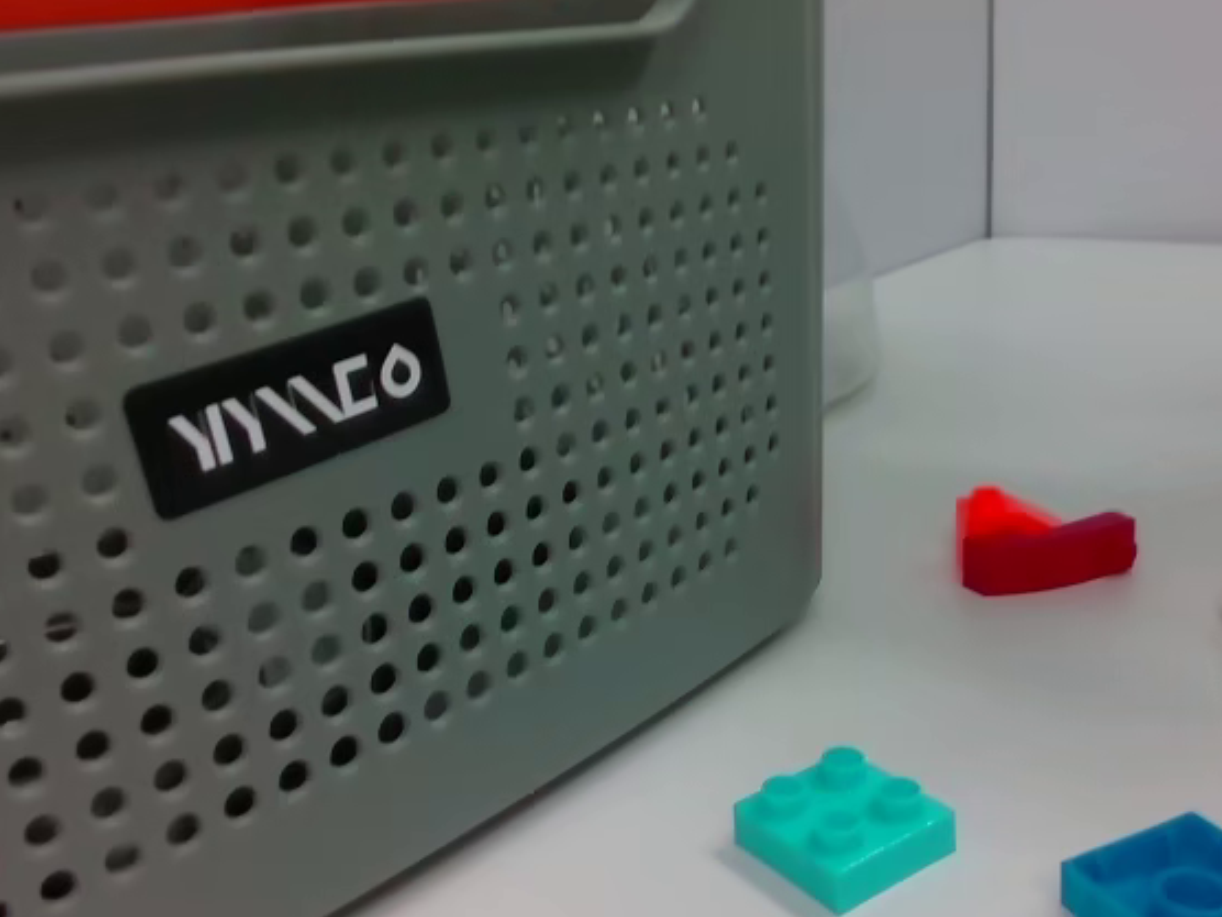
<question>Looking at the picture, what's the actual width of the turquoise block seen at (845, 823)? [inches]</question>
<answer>roughly 1.3 inches</answer>
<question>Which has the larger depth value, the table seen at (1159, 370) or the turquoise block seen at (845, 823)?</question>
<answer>the table</answer>
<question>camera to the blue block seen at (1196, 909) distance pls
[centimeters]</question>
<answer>roughly 22.9 centimeters</answer>
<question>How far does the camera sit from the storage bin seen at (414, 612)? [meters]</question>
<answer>roughly 0.252 meters</answer>
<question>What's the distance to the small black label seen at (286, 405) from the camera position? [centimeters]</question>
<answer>roughly 22.2 centimeters</answer>
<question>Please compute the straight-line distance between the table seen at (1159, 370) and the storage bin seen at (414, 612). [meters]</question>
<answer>roughly 0.419 meters</answer>
